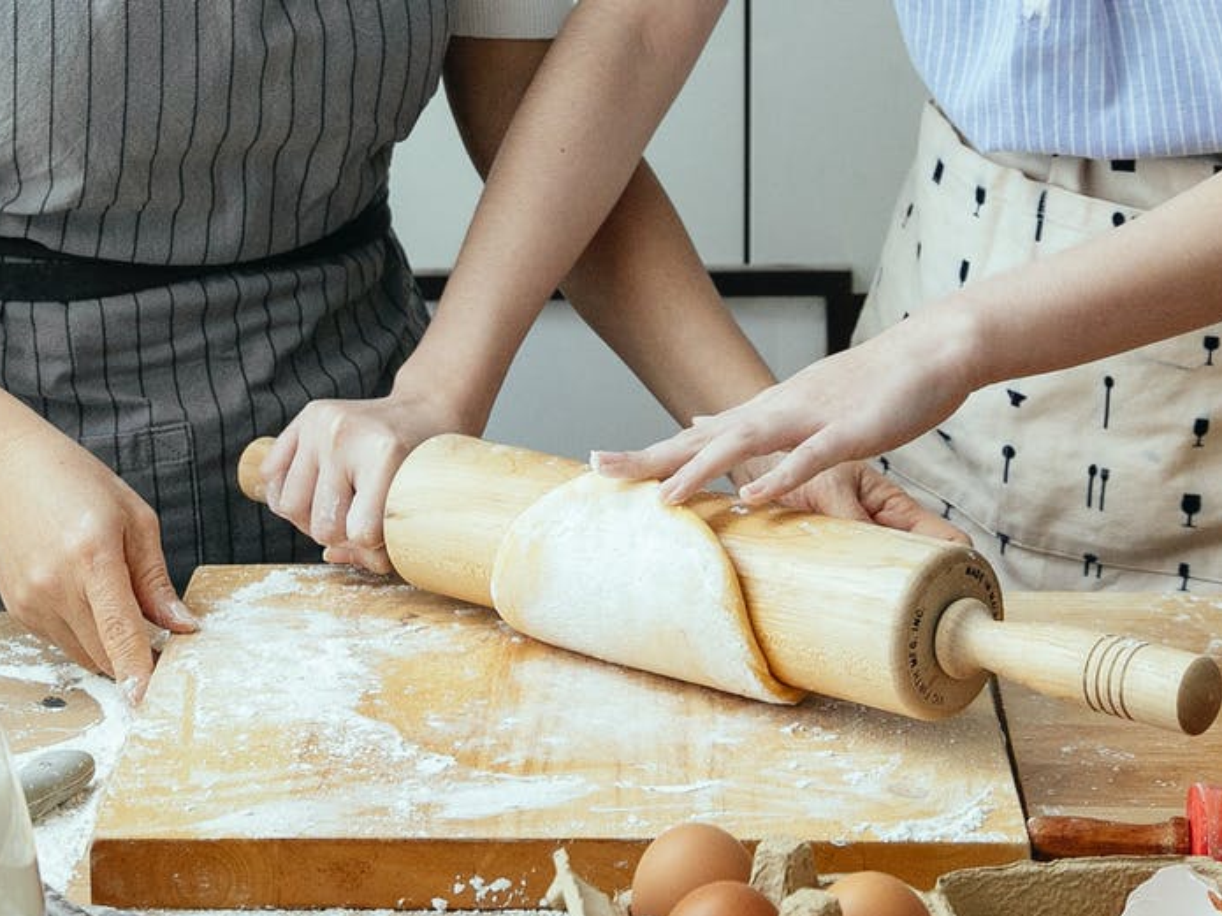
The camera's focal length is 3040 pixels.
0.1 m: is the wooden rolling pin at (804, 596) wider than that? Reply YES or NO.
NO
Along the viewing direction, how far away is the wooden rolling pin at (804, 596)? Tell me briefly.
Somewhere near 1.26 m.
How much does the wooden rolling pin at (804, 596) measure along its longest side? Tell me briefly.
0.41 m.
